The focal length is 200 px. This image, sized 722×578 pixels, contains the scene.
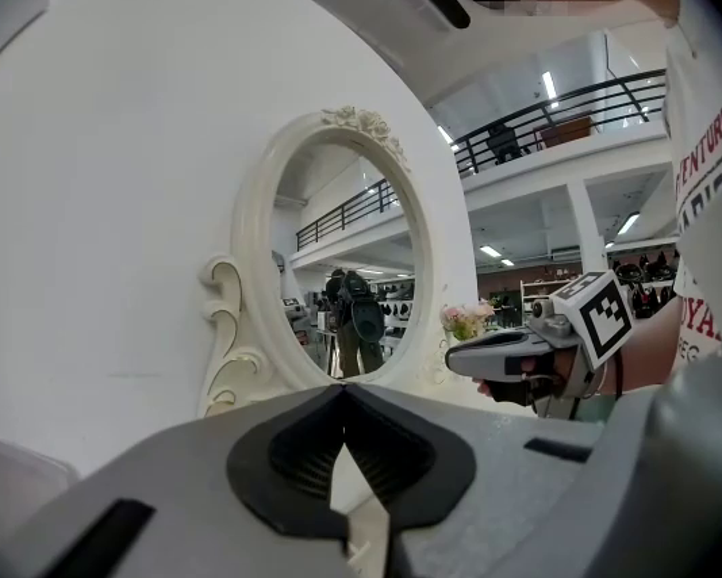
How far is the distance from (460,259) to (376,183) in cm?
48.1

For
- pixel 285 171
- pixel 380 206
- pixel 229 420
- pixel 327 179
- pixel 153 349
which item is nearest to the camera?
pixel 229 420

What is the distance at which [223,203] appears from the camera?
0.272 m

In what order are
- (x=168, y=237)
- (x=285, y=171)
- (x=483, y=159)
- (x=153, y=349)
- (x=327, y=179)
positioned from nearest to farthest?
(x=153, y=349) < (x=168, y=237) < (x=285, y=171) < (x=327, y=179) < (x=483, y=159)

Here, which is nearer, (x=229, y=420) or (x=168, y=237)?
(x=229, y=420)

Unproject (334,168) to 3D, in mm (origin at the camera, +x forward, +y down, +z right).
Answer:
(437, -284, -58)

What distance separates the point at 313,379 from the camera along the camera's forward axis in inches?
11.95

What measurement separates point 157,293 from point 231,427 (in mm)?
277

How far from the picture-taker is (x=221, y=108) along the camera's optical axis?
25.5 centimetres

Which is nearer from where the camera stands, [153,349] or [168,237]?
[153,349]

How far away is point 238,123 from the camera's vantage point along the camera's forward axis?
282 millimetres

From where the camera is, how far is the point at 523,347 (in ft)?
0.580

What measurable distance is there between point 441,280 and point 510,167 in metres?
2.754

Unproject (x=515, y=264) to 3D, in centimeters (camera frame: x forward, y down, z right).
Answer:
(504.4, -65.4, 431.3)

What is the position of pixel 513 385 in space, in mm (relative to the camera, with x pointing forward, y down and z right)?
(185, 102, 164)

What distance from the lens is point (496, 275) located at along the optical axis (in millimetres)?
5461

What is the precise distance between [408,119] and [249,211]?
32.64 inches

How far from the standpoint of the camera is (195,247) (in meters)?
0.243

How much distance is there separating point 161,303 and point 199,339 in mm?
74

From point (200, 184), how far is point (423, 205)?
572mm

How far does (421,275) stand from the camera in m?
0.609

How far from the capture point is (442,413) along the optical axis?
76mm

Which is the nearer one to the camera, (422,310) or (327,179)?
(327,179)
